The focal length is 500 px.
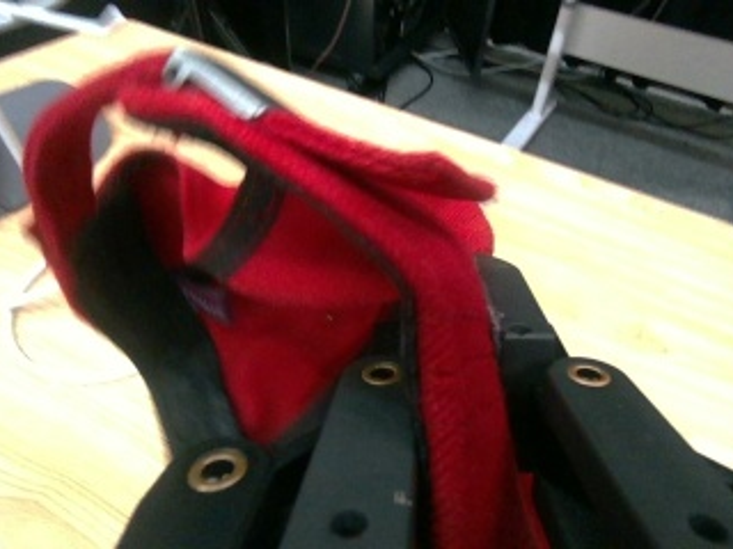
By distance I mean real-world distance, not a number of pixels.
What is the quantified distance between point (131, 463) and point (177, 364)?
0.579 feet

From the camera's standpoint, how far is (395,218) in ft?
0.25

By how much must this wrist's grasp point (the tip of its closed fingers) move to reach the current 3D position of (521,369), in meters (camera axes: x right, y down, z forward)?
(0.006, 0.009, -0.034)

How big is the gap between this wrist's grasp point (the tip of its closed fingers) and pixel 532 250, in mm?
324

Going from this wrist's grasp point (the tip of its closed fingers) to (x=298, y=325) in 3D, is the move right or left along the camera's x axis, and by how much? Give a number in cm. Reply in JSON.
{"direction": "left", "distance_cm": 3.7}

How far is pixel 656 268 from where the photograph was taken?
39.9 cm

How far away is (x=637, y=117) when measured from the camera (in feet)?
5.79

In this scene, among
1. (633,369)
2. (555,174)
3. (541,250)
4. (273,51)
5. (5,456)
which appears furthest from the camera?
(273,51)

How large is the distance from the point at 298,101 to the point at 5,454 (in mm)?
419

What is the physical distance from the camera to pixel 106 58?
60.9 centimetres

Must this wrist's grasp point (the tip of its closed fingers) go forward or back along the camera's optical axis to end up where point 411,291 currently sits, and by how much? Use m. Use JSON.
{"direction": "back", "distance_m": 0.038}

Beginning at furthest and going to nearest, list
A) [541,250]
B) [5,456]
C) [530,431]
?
[541,250], [5,456], [530,431]

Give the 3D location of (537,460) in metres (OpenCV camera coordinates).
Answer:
(0.026, 0.029, 0.074)

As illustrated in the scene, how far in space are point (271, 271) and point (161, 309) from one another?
51 millimetres

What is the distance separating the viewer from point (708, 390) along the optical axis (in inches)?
12.66

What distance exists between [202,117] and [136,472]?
262mm

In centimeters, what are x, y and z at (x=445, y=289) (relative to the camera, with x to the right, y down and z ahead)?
(1.2, 0.2, 7.3)

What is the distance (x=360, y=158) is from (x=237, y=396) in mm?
95

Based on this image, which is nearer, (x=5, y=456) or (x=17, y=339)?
(x=5, y=456)

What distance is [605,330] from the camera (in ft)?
1.16

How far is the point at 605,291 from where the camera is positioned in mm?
380

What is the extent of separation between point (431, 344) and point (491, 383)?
1.1 centimetres

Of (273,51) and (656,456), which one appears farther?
(273,51)

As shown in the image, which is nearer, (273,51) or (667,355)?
(667,355)

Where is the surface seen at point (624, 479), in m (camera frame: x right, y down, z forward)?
(0.028, 0.022, 0.052)

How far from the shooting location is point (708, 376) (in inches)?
12.95

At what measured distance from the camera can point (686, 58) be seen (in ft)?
4.50
